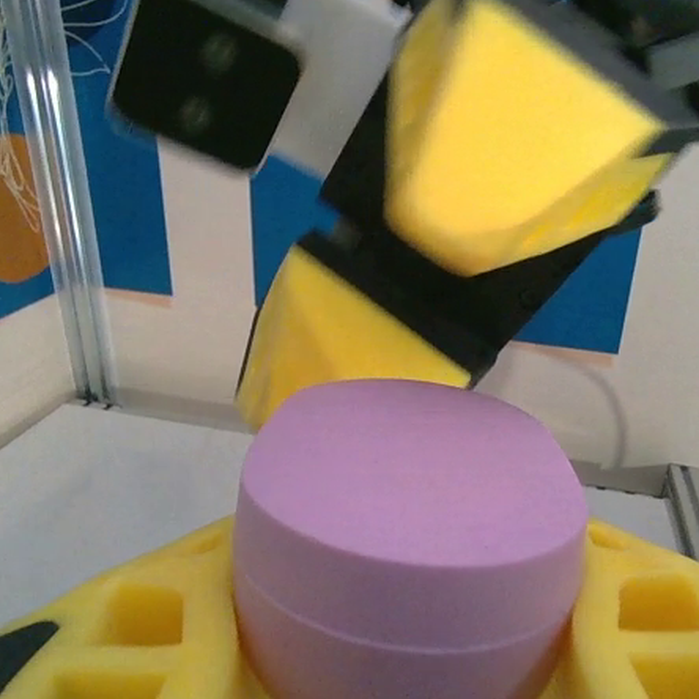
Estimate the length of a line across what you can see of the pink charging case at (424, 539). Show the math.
Real size ≈ 3.7 cm
Opposite edges: (233, 539), (583, 539)
Apparent size = 583 - 233 = 350 px
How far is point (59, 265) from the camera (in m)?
0.747
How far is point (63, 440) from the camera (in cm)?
69.1
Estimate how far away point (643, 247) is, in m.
0.613
